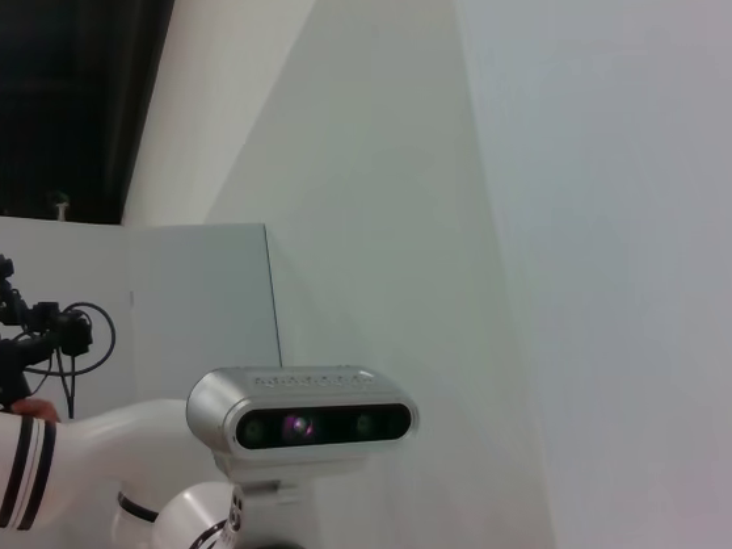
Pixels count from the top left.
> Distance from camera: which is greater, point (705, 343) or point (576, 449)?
point (576, 449)
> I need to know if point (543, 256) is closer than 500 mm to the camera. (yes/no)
no
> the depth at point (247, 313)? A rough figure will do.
1813 mm
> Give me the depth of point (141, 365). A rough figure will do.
1732 mm
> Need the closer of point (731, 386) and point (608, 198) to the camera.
point (731, 386)
